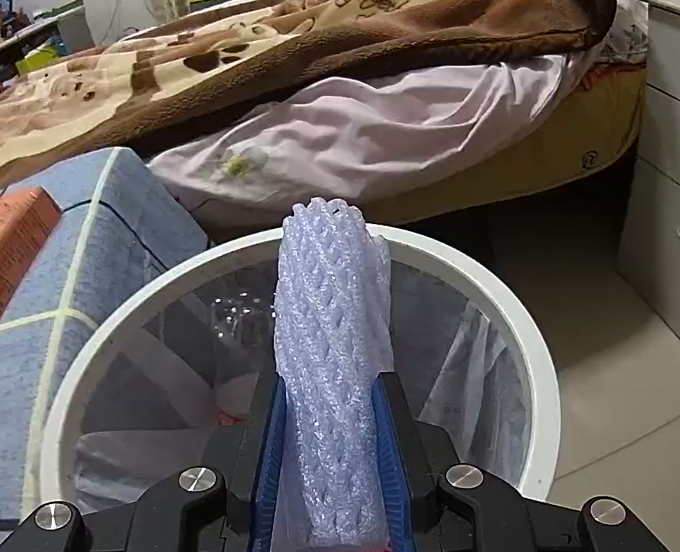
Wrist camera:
Prompt: In this photo, does the white trash bin at column 525, row 368 lie less than 400 millimeters from the point the shot was taken from?
Response: yep

Prompt: In this photo, does the blue-covered table at column 84, row 253 lie less than 600 millimeters from the point the shot was taken from?
Response: yep

Prompt: In this photo, does the surface at column 251, row 280 lie less than 400 millimeters from the point the shot was taken from?
Response: yep

Prompt: In this photo, does the surface at column 39, row 83 lie less than 570 millimeters from the point the shot was taken from?
Response: nope

Prompt: In this photo, does the surface at column 244, row 251 lie less than 100 millimeters from the point the shot was taken from?
Response: nope

Prompt: In this photo, does the surface at column 609, row 309 lie less than 560 millimeters from the point the shot was taken from?
Response: nope

Prompt: camera distance: the surface at column 678, row 335 less than the surface at column 88, row 15?
Response: yep

Prompt: Is the camera more than 590 millimeters away from the surface at column 5, row 107?
Response: yep

